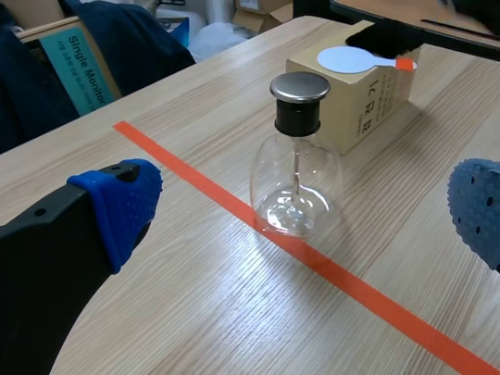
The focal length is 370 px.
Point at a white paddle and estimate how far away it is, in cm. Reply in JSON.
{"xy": [346, 60], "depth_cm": 42.5}
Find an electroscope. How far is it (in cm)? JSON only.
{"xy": [295, 167], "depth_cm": 32.8}
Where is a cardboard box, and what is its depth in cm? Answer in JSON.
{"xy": [371, 106], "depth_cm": 45.7}
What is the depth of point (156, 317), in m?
0.310
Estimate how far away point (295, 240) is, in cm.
36.6
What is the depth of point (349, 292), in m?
0.321
